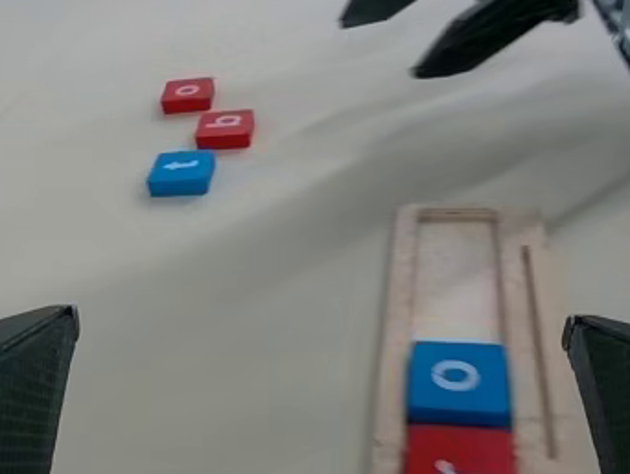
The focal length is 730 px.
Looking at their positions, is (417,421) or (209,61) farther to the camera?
(209,61)

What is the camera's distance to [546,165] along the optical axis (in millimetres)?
354

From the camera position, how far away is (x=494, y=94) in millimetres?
418

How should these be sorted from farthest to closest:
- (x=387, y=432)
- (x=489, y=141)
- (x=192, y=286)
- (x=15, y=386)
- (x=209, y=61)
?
(x=209, y=61), (x=489, y=141), (x=192, y=286), (x=387, y=432), (x=15, y=386)

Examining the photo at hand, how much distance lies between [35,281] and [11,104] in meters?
0.208

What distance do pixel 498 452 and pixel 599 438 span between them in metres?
0.122

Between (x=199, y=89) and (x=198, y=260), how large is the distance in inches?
6.42

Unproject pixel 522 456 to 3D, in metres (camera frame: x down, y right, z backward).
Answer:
(0.066, 0.061, -0.214)

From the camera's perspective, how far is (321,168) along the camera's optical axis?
0.370 m

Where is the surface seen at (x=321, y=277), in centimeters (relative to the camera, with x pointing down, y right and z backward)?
(1.7, 0.2, -29.8)

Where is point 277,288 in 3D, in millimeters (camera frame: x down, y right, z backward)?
(22, -16, -295)

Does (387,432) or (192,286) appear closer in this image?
(387,432)

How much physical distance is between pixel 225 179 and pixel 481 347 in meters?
0.175

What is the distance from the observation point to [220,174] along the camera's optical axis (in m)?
0.377

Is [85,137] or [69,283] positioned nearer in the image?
[69,283]

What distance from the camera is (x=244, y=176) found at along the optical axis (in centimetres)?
37.2

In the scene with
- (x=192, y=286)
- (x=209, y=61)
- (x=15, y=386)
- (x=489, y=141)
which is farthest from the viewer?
(x=209, y=61)

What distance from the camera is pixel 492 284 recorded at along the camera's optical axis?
27.9 cm

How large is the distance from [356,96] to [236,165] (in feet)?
0.310

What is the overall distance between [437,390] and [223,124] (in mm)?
222

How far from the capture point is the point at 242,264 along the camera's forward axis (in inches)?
12.19

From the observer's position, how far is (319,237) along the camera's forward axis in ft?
1.055

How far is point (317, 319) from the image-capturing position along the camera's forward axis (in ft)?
0.910
